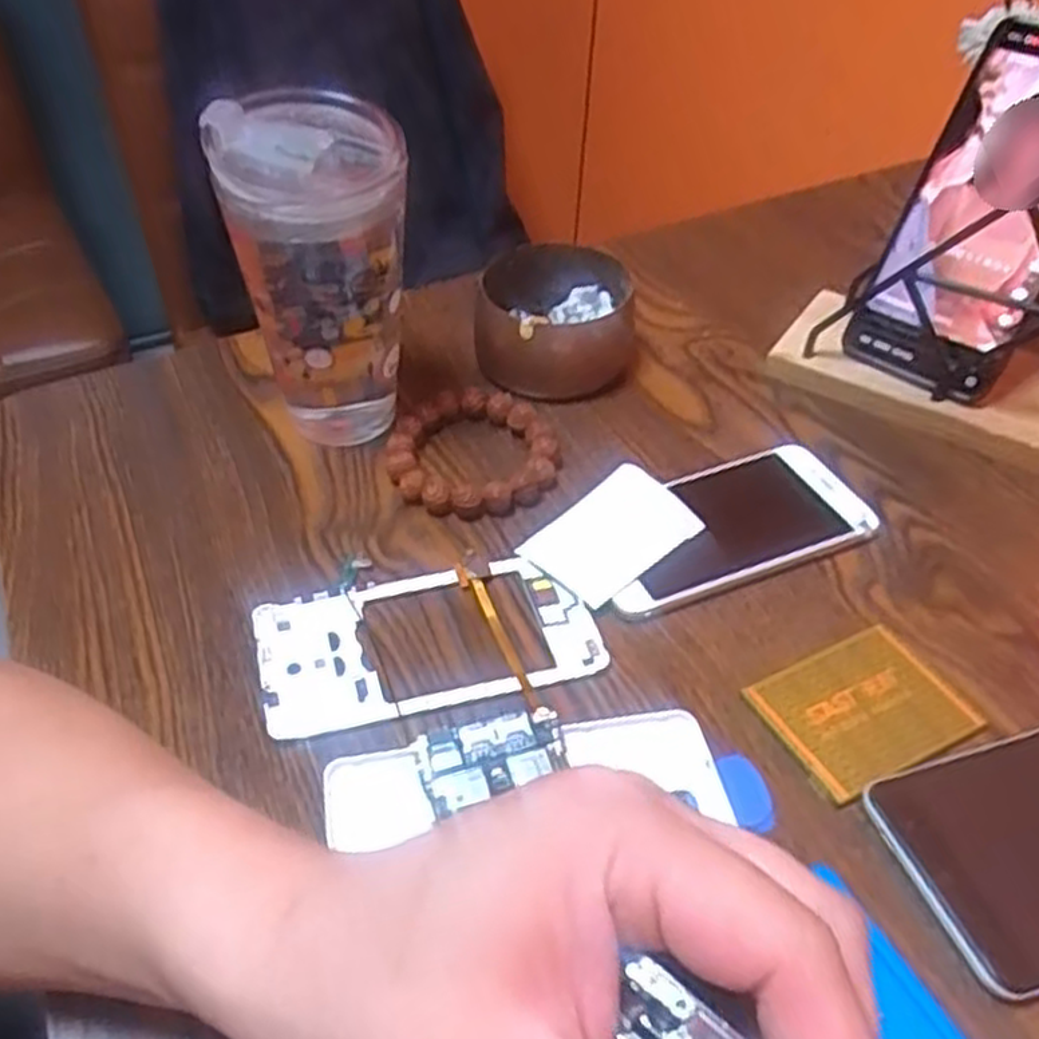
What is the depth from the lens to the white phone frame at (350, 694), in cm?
39.7
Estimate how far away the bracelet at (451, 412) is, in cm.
47.2
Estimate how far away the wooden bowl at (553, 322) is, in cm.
52.3
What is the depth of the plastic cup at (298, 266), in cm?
45.6
